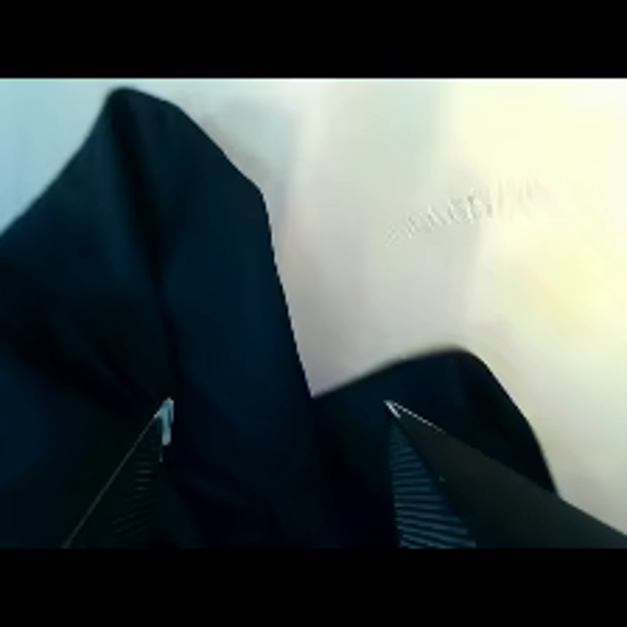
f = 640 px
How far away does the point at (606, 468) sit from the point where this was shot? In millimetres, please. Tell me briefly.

The camera is separated from the point at (606, 468) by 183 millimetres.

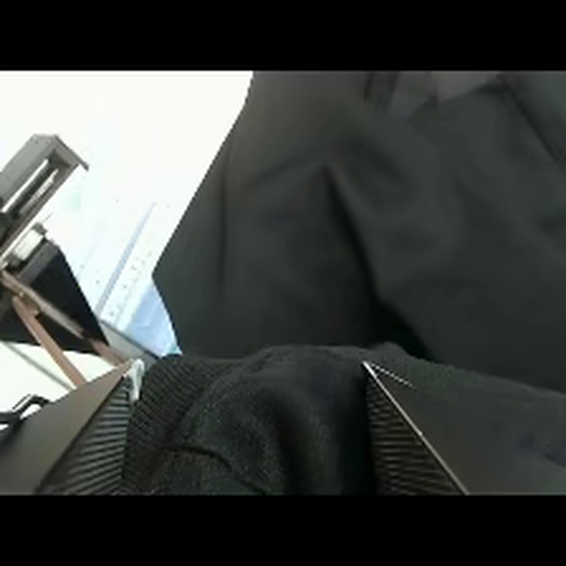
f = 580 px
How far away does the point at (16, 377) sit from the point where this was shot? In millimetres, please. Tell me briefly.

The camera is separated from the point at (16, 377) by 522 millimetres.

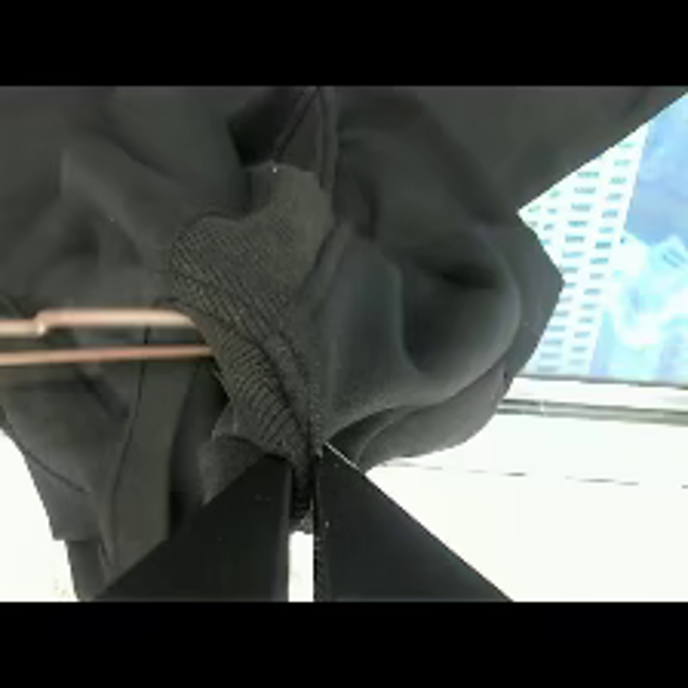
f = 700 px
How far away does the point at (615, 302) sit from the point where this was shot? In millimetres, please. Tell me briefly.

The camera is separated from the point at (615, 302) by 405 millimetres.

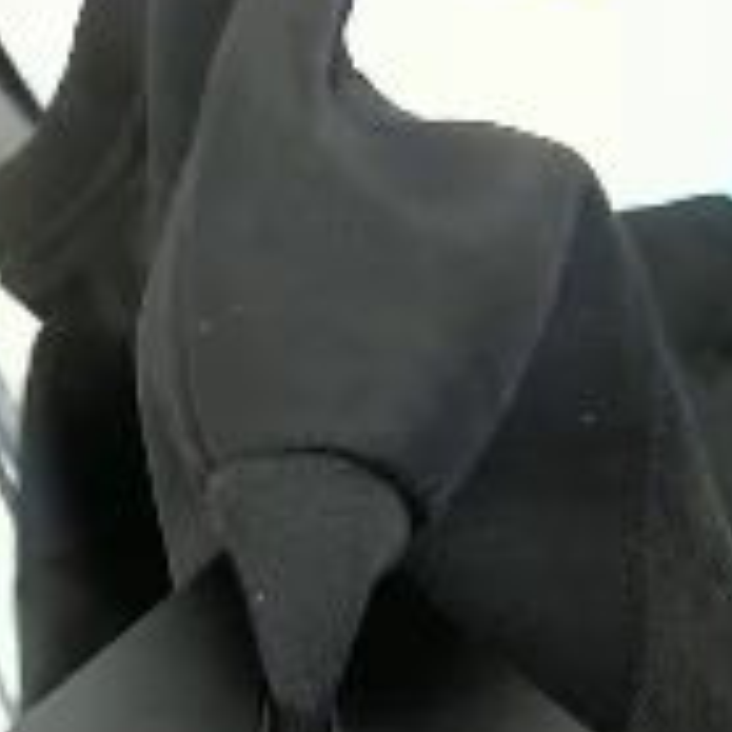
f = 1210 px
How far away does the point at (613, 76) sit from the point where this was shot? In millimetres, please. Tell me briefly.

The camera is separated from the point at (613, 76) by 719 millimetres.

